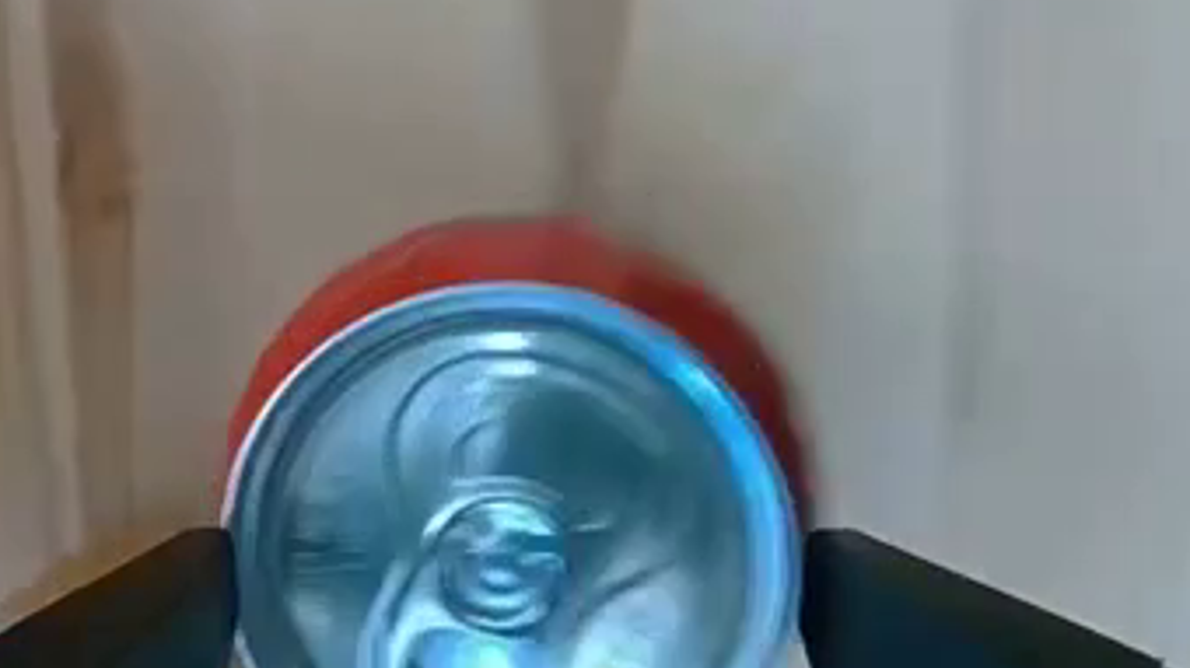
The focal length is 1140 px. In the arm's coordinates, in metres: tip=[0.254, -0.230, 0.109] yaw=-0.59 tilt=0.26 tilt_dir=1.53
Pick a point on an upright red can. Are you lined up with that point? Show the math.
Upright red can: pixel (509, 571)
Going straight down, the gripper lands at: (536, 585)
Offset right in the image ≈ -0.003 m
Offset up in the image ≈ 0.002 m
Image right, in the arm's axes = (cos(yaw), sin(yaw)) = (cos(-0.59), sin(-0.59)) = (0.831, -0.556)
Image up, in the arm's axes = (-sin(yaw), cos(yaw)) = (0.556, 0.831)
Move = offset right · image right + offset up · image up = -0.003 · (0.831, -0.556) + 0.002 · (0.556, 0.831) = (-0.001, 0.003) m
Goal = tip + move = (0.254, -0.230) + (-0.001, 0.003) = (0.253, -0.227) m
Distance to move = √((-0.001)² + 0.003²) = 0.003 m
Lined up (within 0.02 m)? 0.003 < 0.02, so yes
